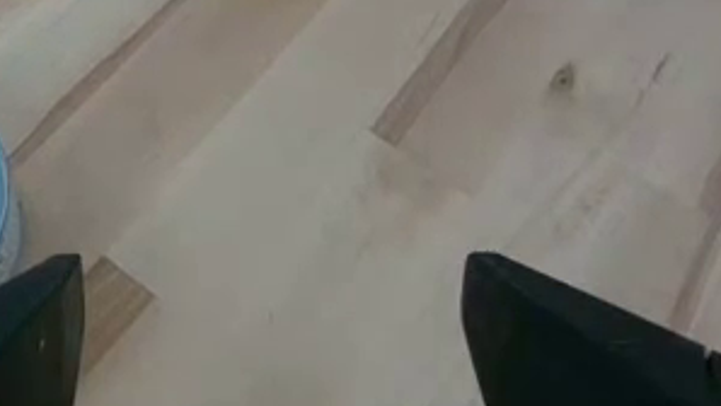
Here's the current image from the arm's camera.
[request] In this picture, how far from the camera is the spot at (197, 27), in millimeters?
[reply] ~293 mm
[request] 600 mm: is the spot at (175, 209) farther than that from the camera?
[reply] No
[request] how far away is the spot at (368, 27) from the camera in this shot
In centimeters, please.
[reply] ~31.0 cm
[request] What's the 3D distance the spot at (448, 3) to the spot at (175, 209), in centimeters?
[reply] ~14.3 cm
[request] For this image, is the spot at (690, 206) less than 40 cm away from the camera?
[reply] Yes
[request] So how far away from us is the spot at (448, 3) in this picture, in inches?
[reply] ~12.7 in
